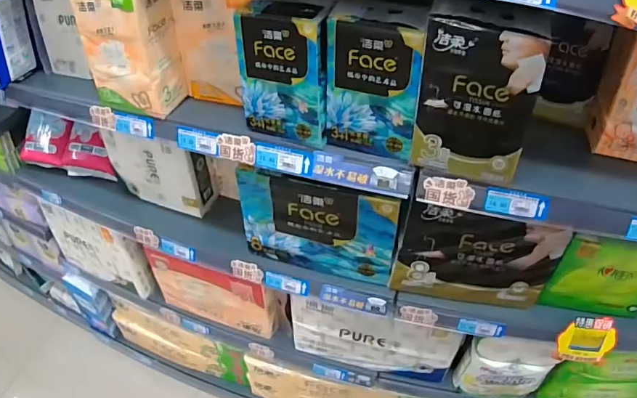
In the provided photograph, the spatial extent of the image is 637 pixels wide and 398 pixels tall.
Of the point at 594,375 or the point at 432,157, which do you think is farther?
the point at 594,375

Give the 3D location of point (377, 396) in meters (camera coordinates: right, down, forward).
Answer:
(0.180, 0.638, 1.323)

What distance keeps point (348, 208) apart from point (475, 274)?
0.948 ft

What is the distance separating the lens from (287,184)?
0.833m

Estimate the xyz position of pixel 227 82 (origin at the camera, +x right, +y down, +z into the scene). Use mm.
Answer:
(-168, -211, 791)

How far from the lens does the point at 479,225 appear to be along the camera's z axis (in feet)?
2.502

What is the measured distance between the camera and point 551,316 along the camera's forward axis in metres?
0.871

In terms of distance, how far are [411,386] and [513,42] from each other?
108.5 cm

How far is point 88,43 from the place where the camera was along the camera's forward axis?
2.347ft

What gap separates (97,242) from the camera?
126.5 cm

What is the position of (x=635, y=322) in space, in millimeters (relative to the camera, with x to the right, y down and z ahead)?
(727, 324, 827)

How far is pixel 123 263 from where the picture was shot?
1272 millimetres

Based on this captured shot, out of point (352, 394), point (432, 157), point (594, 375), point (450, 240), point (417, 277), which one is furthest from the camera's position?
point (352, 394)

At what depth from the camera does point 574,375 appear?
0.997 meters

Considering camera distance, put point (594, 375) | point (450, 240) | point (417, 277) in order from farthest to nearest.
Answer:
point (594, 375) → point (417, 277) → point (450, 240)

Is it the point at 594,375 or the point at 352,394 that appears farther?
the point at 352,394

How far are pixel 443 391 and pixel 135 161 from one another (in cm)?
107.0

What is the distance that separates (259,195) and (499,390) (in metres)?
0.838

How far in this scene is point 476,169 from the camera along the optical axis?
2.080ft

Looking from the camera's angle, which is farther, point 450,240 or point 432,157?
point 450,240

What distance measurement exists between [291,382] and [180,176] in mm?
805

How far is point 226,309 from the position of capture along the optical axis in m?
1.267

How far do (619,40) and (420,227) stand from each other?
0.491 meters
